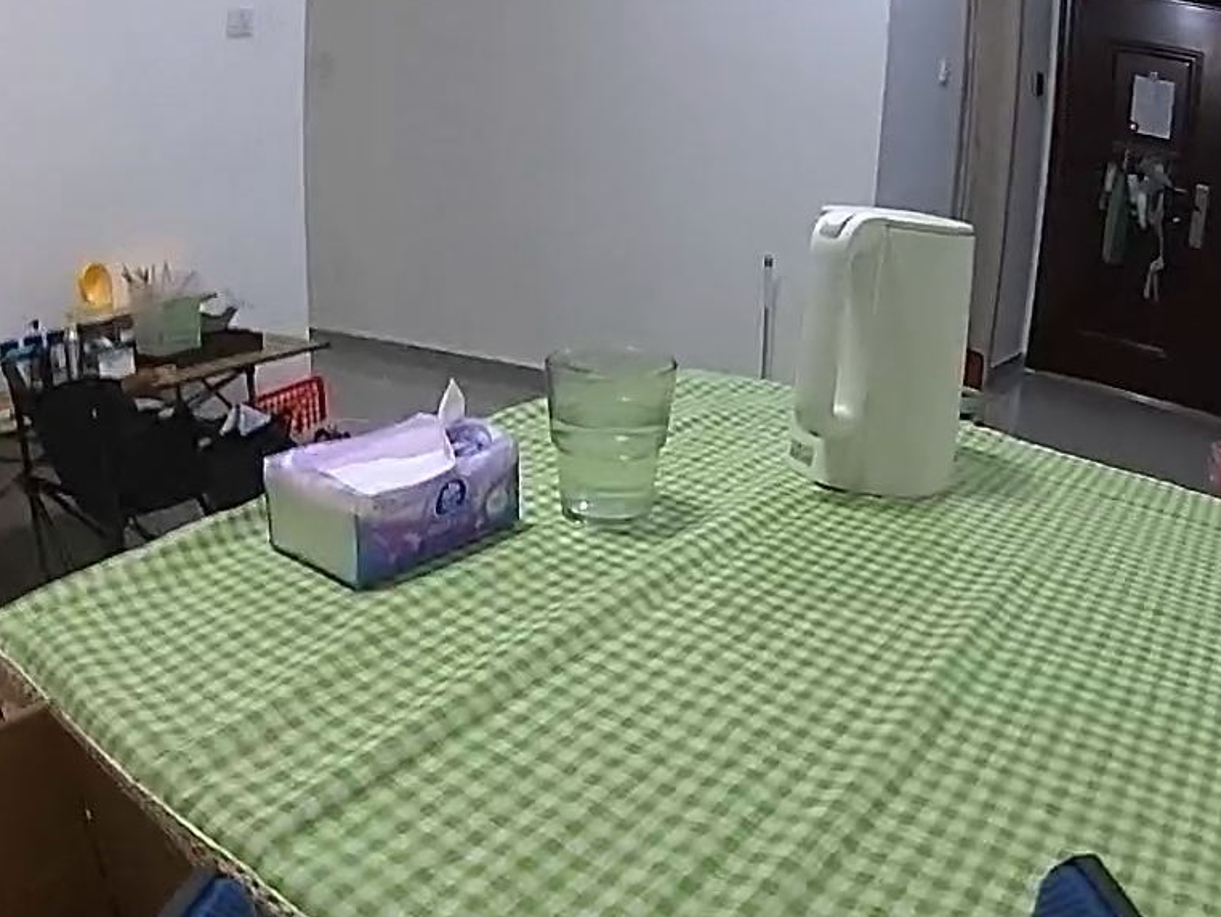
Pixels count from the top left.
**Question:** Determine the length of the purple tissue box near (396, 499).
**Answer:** 0.168 m

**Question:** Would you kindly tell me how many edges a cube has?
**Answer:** Twelve edges

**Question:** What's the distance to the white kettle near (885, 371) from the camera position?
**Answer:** 0.700 m

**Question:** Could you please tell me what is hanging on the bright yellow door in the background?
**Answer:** The door is dark brown, not yellow; a paper and some other items hang on it.

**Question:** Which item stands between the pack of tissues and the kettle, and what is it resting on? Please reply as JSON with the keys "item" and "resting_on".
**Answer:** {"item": "clear glass", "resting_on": "checked tablecloth"}

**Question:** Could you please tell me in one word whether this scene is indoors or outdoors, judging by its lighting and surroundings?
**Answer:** Indoors

